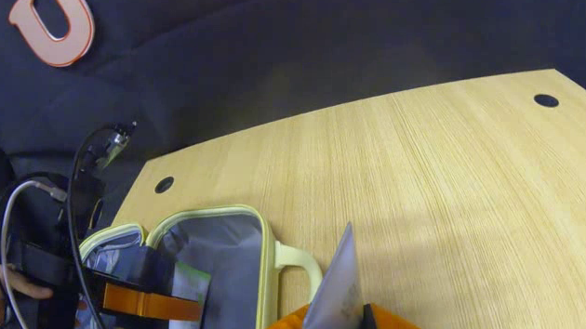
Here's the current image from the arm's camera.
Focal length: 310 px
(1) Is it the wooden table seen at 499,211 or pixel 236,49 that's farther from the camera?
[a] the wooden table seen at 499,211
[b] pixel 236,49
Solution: [b]
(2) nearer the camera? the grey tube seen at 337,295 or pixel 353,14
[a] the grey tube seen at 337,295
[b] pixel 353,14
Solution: [a]
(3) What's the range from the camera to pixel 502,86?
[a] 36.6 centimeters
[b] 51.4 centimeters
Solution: [b]
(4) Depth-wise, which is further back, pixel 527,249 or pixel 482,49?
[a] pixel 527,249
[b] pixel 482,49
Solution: [b]
